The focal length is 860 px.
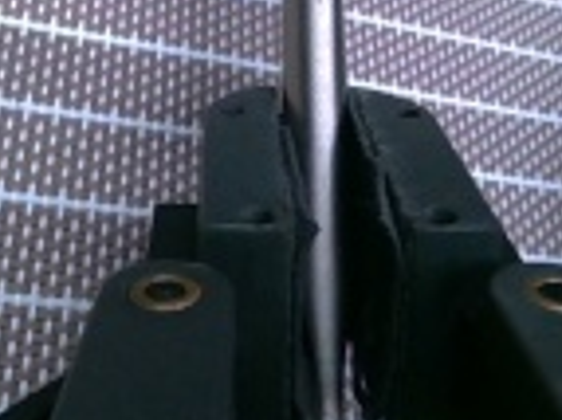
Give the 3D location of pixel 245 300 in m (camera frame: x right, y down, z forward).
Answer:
(-0.003, 0.008, 0.079)

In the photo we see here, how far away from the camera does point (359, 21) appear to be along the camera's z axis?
5.35 inches

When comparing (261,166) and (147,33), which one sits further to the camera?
(147,33)

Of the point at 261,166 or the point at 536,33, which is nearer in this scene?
the point at 261,166

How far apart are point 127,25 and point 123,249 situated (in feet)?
0.111

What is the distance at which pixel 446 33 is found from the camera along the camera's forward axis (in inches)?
5.59

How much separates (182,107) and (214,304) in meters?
0.052

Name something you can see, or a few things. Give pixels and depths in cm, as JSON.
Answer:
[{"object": "striped placemat", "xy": [1, 5], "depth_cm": 11.3}]

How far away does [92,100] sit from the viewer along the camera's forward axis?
11.2 centimetres

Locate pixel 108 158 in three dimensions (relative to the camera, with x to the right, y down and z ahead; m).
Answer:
(-0.023, -0.007, 0.110)

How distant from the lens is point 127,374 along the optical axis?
0.063 meters

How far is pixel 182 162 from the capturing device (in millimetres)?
114

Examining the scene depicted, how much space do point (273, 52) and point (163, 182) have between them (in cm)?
2.9

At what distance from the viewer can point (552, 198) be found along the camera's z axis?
136 mm

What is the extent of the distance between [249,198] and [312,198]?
0.52 inches

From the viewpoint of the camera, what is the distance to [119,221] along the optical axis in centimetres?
10.7

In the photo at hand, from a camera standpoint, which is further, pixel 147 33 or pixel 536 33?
pixel 536 33

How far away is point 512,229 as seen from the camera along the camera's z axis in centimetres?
12.8
